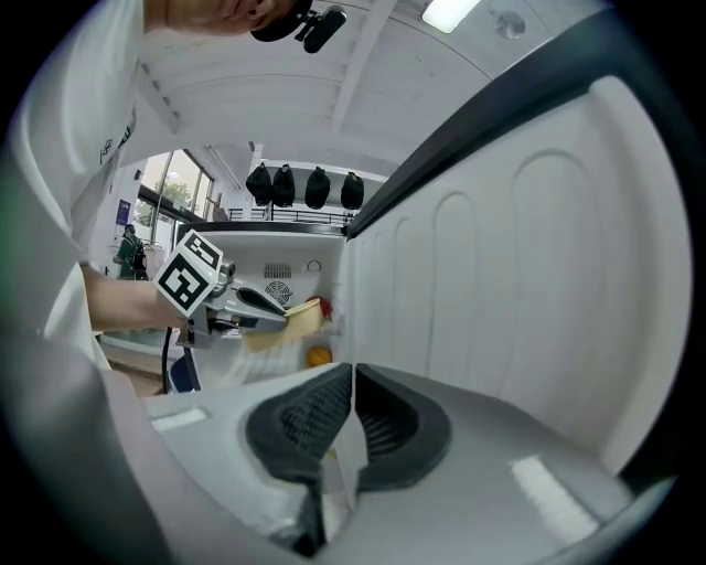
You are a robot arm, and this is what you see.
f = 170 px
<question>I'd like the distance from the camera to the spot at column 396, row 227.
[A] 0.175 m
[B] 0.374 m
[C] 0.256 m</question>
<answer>A</answer>
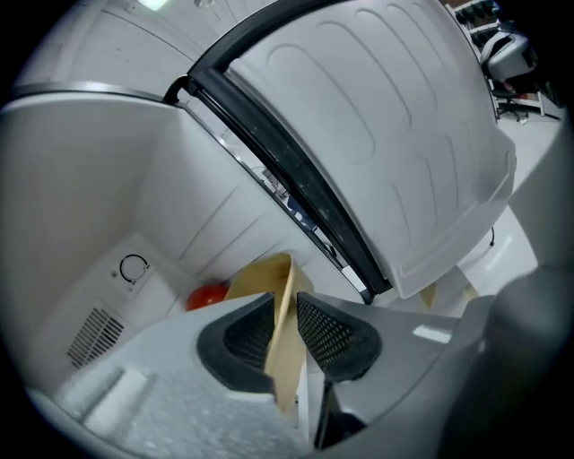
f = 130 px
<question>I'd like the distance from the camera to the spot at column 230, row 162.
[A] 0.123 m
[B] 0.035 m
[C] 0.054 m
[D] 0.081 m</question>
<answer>A</answer>
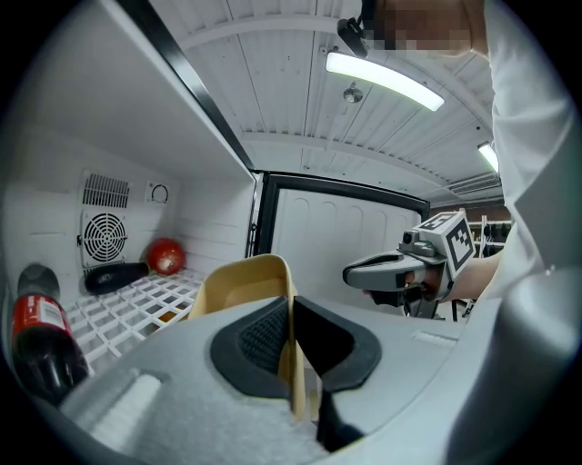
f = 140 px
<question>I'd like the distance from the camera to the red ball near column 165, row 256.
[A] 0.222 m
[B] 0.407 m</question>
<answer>A</answer>
